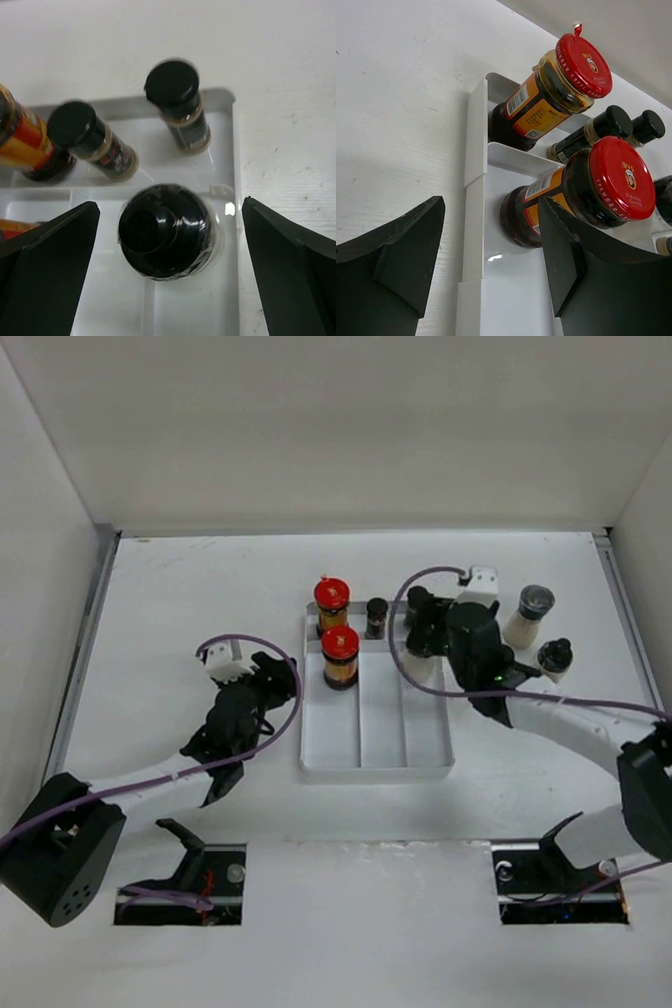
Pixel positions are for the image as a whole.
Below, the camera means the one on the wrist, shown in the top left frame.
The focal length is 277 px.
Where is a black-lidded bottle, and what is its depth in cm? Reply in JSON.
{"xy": [166, 230], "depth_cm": 13.1}
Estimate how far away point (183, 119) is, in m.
0.222
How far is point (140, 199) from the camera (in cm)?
16.2
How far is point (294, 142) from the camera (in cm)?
27.9
